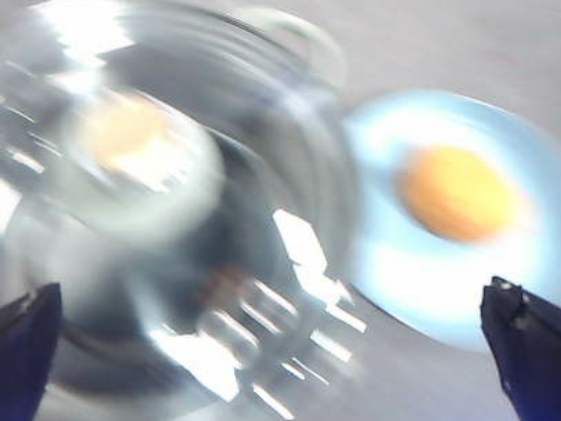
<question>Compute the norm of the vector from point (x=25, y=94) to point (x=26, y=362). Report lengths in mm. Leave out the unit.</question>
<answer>271</answer>
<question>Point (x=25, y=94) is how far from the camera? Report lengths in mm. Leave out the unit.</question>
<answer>334</answer>
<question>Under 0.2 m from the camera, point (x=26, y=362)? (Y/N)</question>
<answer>Y</answer>
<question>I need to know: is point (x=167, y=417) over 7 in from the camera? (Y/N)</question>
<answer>N</answer>
